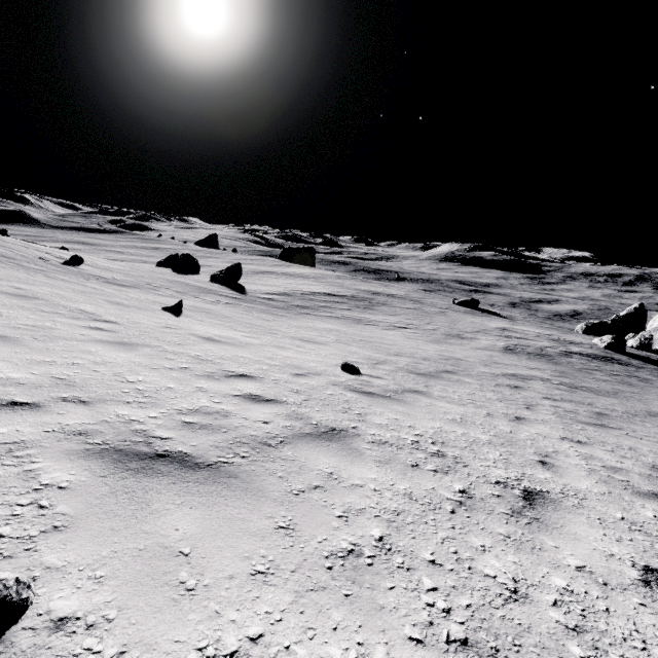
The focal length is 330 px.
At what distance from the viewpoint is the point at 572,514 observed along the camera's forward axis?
317 centimetres

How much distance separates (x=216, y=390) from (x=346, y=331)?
12.4 meters

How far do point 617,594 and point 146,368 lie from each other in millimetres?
5199

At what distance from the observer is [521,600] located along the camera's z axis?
1934mm

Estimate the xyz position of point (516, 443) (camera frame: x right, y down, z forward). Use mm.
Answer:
(2916, 1782, 5113)

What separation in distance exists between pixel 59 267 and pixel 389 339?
51.7ft

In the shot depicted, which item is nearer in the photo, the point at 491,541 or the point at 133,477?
the point at 133,477

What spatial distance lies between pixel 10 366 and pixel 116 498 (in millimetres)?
2703

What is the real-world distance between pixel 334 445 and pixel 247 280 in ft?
118

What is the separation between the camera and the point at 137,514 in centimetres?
185

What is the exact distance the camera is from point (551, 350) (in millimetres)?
21219

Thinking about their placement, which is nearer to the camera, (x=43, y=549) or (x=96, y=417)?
(x=43, y=549)

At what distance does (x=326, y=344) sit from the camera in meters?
11.8

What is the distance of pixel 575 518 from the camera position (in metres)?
3.11

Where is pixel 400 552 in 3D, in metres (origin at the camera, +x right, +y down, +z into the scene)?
(0.45, 1.42, 2.09)

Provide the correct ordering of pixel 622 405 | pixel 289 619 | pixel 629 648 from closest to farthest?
1. pixel 289 619
2. pixel 629 648
3. pixel 622 405

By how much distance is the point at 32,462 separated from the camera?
206 cm

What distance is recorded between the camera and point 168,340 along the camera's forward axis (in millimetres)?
6762

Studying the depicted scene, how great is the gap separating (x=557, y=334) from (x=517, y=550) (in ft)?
113

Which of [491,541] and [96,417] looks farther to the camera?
[96,417]

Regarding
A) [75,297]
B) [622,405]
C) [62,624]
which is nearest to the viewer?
[62,624]

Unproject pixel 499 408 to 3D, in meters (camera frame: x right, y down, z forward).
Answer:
(3.96, 1.85, 7.66)

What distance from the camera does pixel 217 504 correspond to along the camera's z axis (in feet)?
6.92
